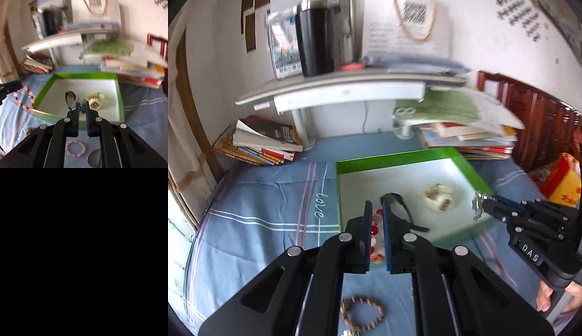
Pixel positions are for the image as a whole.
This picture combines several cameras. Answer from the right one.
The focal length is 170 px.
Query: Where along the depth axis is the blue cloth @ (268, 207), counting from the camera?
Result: about 12.8 inches
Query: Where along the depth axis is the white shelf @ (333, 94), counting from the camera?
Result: about 9.0 inches
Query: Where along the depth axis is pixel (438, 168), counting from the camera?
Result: about 15.2 inches
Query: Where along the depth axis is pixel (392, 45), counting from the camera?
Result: about 12.6 inches
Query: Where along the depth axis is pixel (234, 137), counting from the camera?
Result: about 12.3 inches
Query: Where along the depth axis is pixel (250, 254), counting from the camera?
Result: about 9.0 inches
